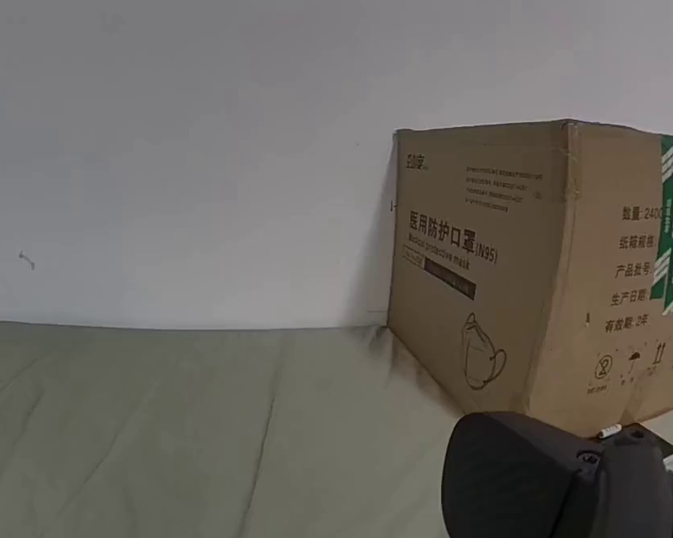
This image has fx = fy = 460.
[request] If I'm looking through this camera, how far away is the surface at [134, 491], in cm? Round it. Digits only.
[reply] 51
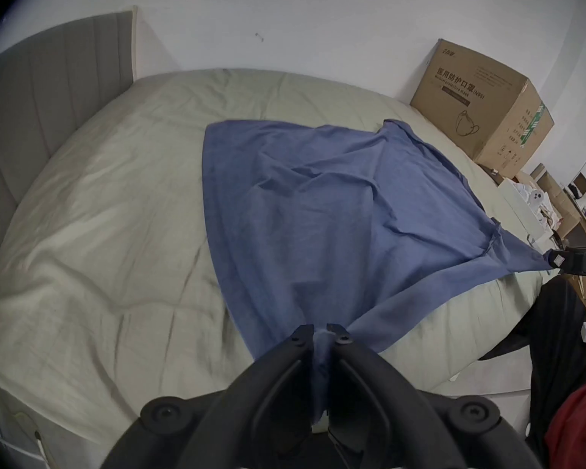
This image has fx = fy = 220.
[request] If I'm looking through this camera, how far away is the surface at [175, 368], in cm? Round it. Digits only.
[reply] 15
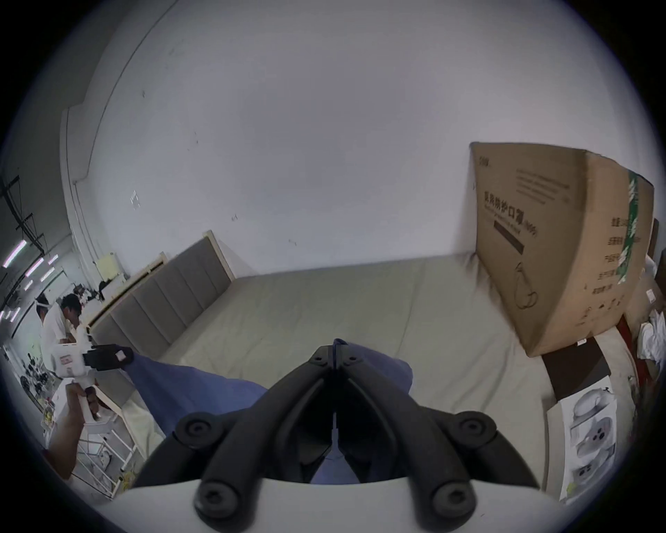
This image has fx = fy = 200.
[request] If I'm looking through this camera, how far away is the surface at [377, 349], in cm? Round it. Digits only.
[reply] 52
